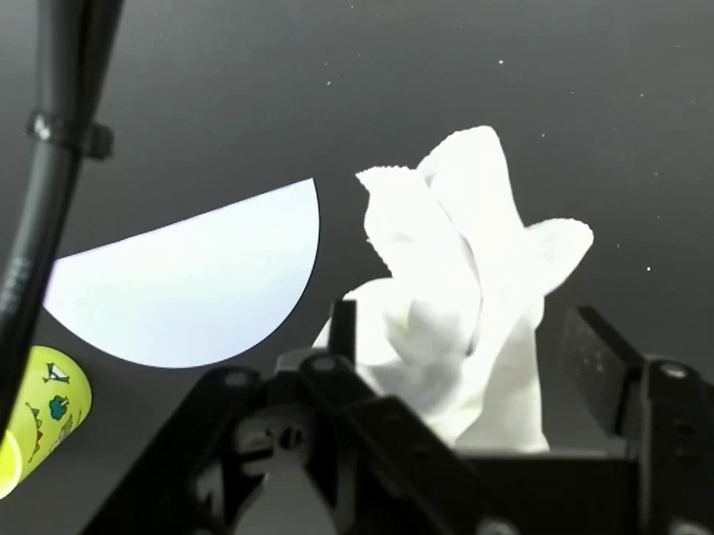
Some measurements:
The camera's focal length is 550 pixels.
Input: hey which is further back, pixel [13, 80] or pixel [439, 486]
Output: Pixel [13, 80], by depth.
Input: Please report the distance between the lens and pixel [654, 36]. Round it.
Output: About 15 inches from the camera.
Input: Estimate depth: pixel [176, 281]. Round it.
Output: Approximately 18 inches.
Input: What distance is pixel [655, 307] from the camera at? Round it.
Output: About 17 inches.
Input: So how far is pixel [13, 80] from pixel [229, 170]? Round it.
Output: Close to 7 inches.
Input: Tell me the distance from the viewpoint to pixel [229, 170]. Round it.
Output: Roughly 17 inches from the viewpoint.
